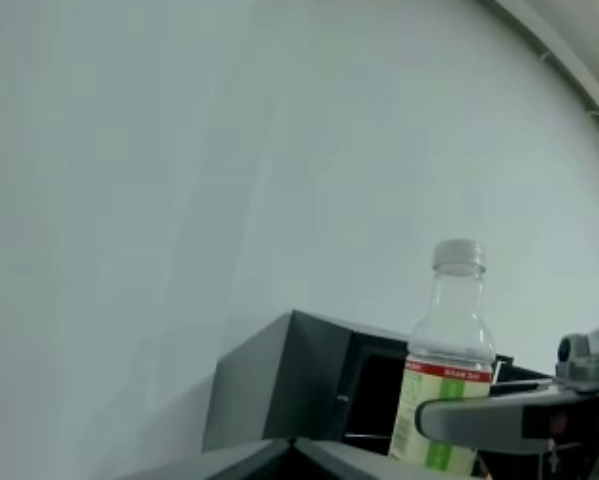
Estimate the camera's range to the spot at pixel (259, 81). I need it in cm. 78.4
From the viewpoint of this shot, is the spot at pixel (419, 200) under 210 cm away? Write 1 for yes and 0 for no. 1
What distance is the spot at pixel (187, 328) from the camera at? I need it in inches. 24.3
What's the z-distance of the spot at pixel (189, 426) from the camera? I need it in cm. 57.4
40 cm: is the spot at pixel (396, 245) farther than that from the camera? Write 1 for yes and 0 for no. 1
